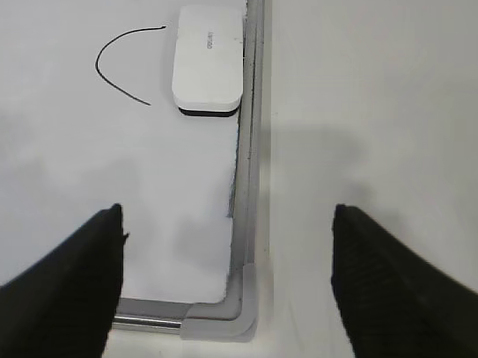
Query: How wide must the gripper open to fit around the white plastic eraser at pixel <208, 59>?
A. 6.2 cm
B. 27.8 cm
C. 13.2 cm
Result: A.
